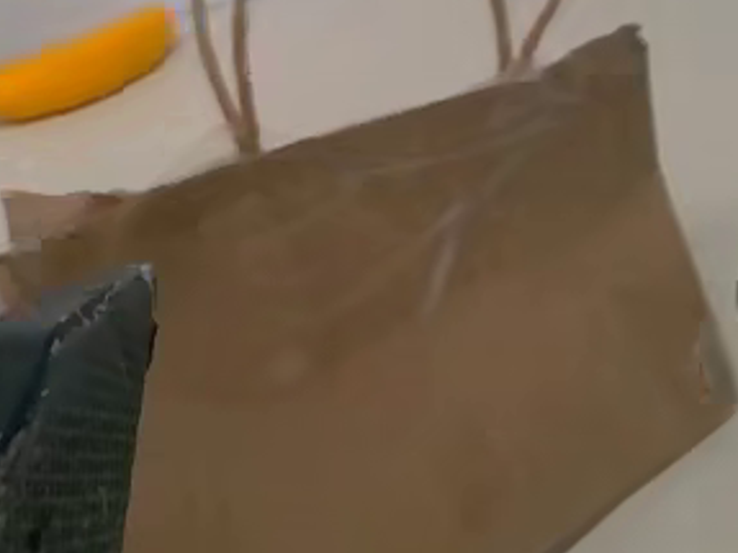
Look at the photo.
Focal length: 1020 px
Estimate how far from the lens the surface at column 497, row 243 is. Answer in a sentence.
Answer: In camera coordinates, the surface at column 497, row 243 has a depth of 0.265m.
Report the depth value at the surface at column 55, row 70. Answer in a sentence.
Answer: The distance between the lens and the surface at column 55, row 70 is 0.588m.
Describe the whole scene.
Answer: A creased brown bag with cord handles lies on a pale surface and fills most of the view. A curved yellow-orange object is partly visible at the top left. A dark, ridged piece with a worn edge, probably part of the gripper, reaches in at the lower left.
From where this photo was taken, how far away is the bag near column 397, row 330? Answer in a sentence.
Answer: The bag near column 397, row 330 is at a depth of 0.247m.
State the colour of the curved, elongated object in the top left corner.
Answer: The curved object in the top left corner is yellow-orange.
Tell me which of the surface at column 135, row 348 and the surface at column 448, row 340 sits nearer to the lens. Answer in a sentence.
Answer: Of the surface at column 135, row 348 and the surface at column 448, row 340, the lower depth value goes to the surface at column 135, row 348.
